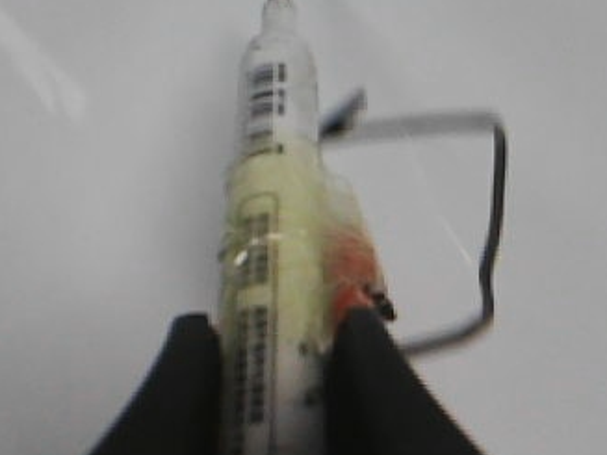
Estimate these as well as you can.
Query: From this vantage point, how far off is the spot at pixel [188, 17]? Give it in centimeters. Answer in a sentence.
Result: From where the picture was taken, the spot at pixel [188, 17] is about 23.1 centimeters away.
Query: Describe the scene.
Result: A blurry close-up shows a clear, tube-like object with a narrow tip, a barcode and a yellowish label, with the dark gripper fingers at the bottom. Beside it are a reddish-orange patch and a thin, dark bent wire. The background is plain pale grey.
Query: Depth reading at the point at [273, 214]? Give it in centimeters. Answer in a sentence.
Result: Seen from the camera, the point at [273, 214] lies at a depth of 11.9 centimeters.
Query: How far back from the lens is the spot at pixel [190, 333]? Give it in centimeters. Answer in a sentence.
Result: Seen from the camera, the spot at pixel [190, 333] lies at a depth of 10.9 centimeters.
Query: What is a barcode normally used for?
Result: It is scanned by a machine to identify an item.
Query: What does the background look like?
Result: A plain, pale grey surface.
